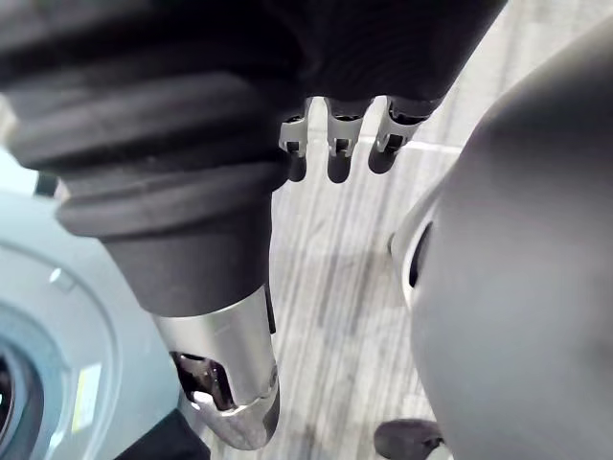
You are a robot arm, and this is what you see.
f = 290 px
What's the distance to point (604,83) from the camera position, in centimetres? Tell me briefly. -> The range from the camera to point (604,83) is 7.9 cm.
Kindly provide the distance between point (225,244) and point (471,149). Measure in centimetres. Tell me briefly. -> The direct distance between point (225,244) and point (471,149) works out to 11.3 cm.
How far is it from point (604,83) over to point (530,407), in centimetres? Tell me briefly. -> Point (604,83) and point (530,407) are 9.9 cm apart.
